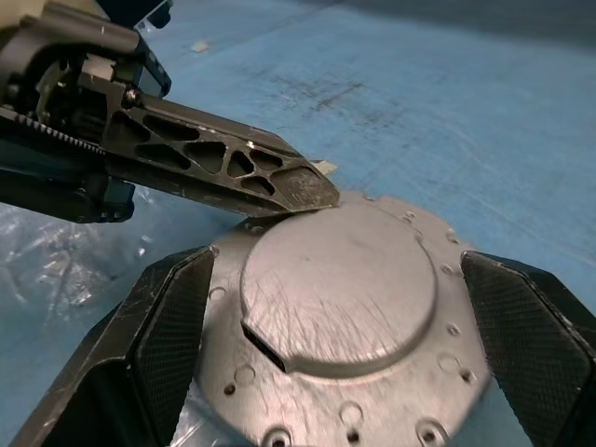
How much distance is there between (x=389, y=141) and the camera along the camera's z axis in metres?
0.23

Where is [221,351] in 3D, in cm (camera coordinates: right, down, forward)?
(-1.9, 3.2, 9.3)

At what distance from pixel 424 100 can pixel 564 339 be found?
0.24 m

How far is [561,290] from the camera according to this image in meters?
0.07

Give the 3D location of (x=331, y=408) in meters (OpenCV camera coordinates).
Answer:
(0.008, 0.040, 0.081)

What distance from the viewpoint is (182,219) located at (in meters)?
0.19

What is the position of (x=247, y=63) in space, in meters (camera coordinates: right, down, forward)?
(-0.046, -0.157, 0.349)

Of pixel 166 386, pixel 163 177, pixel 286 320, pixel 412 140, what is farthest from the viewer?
pixel 412 140

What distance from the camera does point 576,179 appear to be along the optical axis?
196mm

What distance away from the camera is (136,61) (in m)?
0.11

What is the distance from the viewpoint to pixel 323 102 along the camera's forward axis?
0.28 m

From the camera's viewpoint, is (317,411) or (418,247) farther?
(418,247)

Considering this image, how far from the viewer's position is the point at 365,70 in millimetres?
318

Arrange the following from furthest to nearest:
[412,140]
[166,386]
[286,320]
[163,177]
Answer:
[412,140], [163,177], [286,320], [166,386]

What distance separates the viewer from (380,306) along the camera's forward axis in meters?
0.09

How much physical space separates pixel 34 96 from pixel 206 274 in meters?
0.07

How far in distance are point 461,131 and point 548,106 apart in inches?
2.88

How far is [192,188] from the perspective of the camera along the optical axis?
117 millimetres

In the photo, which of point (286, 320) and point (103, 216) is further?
point (103, 216)

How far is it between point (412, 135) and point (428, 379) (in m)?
0.19

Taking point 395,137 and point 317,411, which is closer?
point 317,411

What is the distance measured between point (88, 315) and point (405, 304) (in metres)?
0.14
